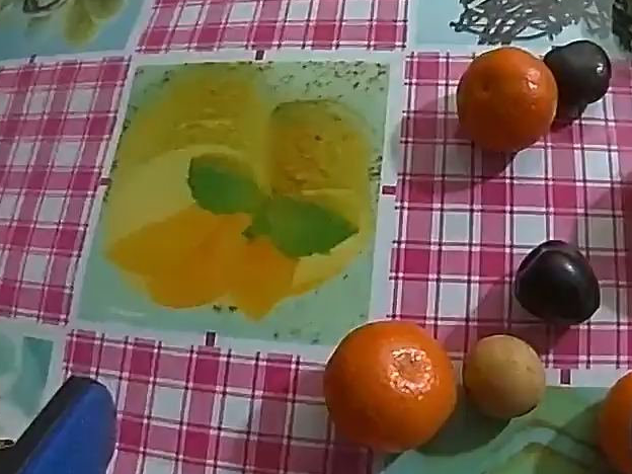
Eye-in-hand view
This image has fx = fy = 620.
Tell me how wide the orange near (388, 375) is. Measure in cm. Just the number.
=> 3.9
Estimate the camera's range to the orange near (388, 375). Measure in cm. Just the number.
=> 17.4
